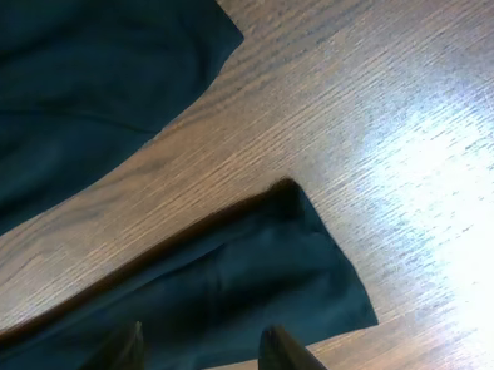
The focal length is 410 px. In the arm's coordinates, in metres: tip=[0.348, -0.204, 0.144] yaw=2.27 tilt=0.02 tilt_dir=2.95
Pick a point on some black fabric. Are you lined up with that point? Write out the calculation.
Black fabric: at (67, 57)
Spot straight below the gripper: (198, 148)
Error right in the picture ≈ -0.068 m
Error up in the picture ≈ 0.049 m
Picture right, in the arm's axes = (cos(yaw), sin(yaw)) = (cos(2.27), sin(2.27)) = (-0.644, 0.765)
Picture up, in the arm's axes = (-sin(yaw), cos(yaw)) = (-0.765, -0.644)
Move = error right × picture right + error up × picture up = -0.068 × (-0.644, 0.765) + 0.049 × (-0.765, -0.644) = (0.006, -0.084) m
Goal = tip + move = (0.348, -0.204) + (0.006, -0.084) = (0.354, -0.288) m
Length of the move = √(0.006² + (-0.084)²) = 0.084 m
Lined up (within 0.02 m)? 0.084 ≥ 0.02, so no
